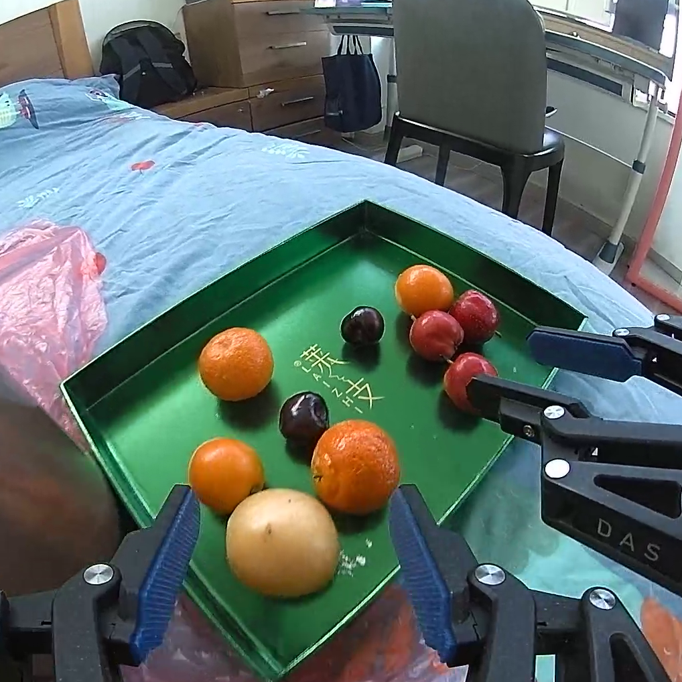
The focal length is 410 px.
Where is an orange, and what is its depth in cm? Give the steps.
Pixel: (354, 460)
Endpoints: (348, 420), (361, 514)
Apparent size = sqrt((361 - 348)^2 + (514 - 420)^2) = 95 px
Real size: about 4.5 cm
Depth = focal length * real size / apparent size = 410 * 4.5 / 95 = 19.4 cm
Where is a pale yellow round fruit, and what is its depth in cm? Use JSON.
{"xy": [283, 548], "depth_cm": 16.0}
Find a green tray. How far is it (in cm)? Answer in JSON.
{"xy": [141, 405], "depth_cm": 26.0}
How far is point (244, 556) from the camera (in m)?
0.162
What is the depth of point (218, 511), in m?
0.198
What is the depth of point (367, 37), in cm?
120.3
